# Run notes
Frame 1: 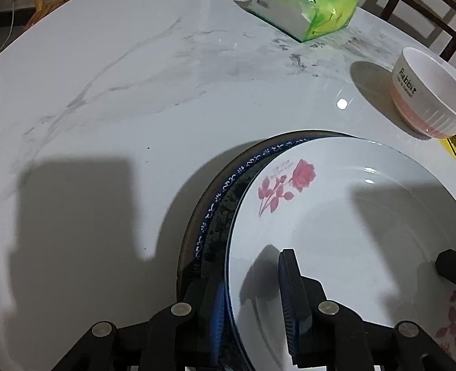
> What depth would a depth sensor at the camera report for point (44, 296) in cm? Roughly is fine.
12 centimetres.
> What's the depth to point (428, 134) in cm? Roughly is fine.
Depth: 22 centimetres.
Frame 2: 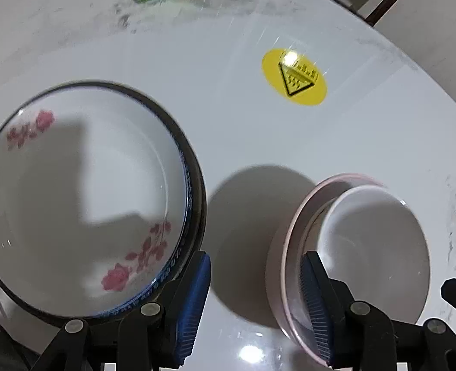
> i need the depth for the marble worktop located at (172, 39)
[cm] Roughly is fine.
I'd estimate 28 centimetres.
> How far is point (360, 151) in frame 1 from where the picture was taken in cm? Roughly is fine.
15 centimetres or so.
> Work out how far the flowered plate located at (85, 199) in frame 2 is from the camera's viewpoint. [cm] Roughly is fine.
About 20 centimetres from the camera.
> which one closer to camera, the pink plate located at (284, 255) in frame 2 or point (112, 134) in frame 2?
The pink plate located at (284, 255) in frame 2, by the look of it.
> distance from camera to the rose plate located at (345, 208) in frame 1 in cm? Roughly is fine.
Approximately 15 centimetres.
